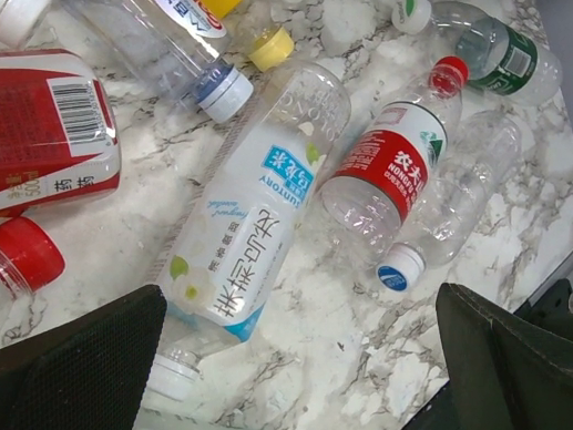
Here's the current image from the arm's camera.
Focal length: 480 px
How far are you from the plastic bottles at pixel (x=247, y=228)? Measure from the fingertips.
1: 2.4 inches
2: 4.3 inches
Answer:
2
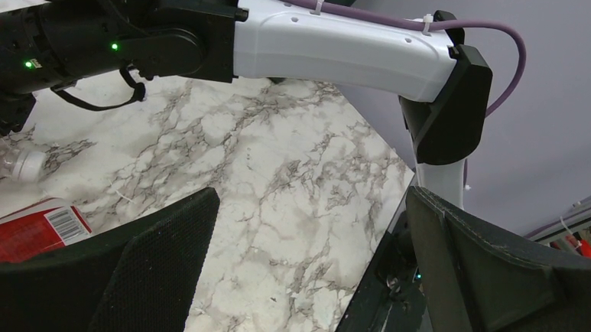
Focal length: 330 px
How far are you from the red-labelled bottle at pixel (x=38, y=229)? Measure from the fingertips.
1: 13.7 inches
2: 9.6 inches
Answer:
2
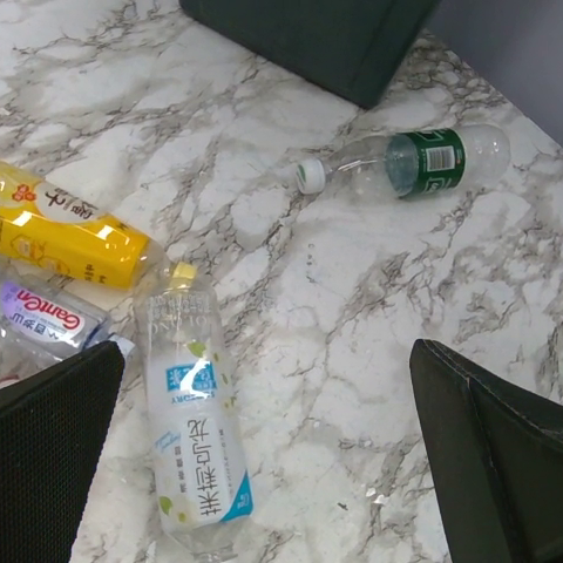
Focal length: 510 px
How far are you from the yellow bottle? Measure from the fingertips.
1: 11.8 inches
2: 6.0 inches
Answer:
1
